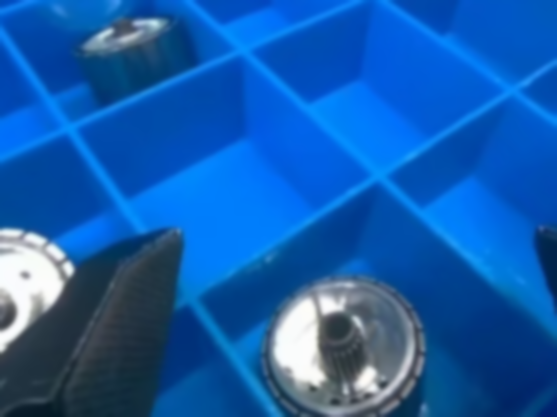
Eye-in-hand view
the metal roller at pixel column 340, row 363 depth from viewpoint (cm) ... 11.0
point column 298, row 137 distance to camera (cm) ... 14.7
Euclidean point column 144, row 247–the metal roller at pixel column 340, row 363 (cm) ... 5.0
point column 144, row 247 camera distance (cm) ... 8.7
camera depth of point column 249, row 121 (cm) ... 16.7
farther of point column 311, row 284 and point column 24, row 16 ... point column 24, row 16
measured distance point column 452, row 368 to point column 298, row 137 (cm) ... 7.4
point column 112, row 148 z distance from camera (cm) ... 14.4
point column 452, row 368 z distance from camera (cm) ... 13.0
